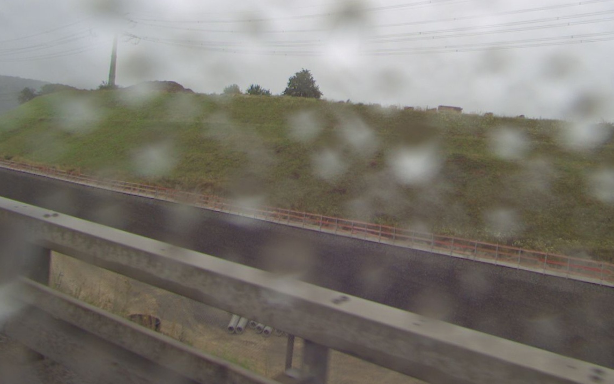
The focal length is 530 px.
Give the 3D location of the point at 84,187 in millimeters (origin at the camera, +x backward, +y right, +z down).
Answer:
(-77511, -30863, -652)

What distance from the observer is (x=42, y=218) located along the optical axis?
276 feet

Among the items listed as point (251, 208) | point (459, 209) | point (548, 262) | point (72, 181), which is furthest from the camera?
point (72, 181)

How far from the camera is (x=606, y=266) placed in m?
36.0

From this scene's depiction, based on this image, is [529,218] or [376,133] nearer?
[529,218]

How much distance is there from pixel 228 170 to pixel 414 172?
25051mm

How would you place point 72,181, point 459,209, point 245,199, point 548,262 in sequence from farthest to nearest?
point 72,181 > point 245,199 > point 459,209 > point 548,262

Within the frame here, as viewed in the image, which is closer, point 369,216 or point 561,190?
point 561,190

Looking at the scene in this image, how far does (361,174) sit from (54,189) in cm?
5132

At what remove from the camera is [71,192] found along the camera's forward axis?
79325 millimetres

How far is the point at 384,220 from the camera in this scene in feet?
156

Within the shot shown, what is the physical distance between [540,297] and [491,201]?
1175 cm

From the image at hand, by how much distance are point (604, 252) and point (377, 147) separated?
28.6 meters

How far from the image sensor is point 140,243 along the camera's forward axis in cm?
6544

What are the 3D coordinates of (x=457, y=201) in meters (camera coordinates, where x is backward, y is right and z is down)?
(-46.86, 13.62, 0.89)

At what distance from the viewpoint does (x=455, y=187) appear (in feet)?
160

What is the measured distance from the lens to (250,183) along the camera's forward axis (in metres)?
62.4

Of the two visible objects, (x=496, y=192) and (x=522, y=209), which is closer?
(x=522, y=209)

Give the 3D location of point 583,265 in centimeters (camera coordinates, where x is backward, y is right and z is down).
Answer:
(-3680, 1996, 513)

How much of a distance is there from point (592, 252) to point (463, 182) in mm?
14499

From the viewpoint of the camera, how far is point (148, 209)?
65728mm

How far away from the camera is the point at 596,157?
150ft

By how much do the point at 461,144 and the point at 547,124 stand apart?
10.7 m
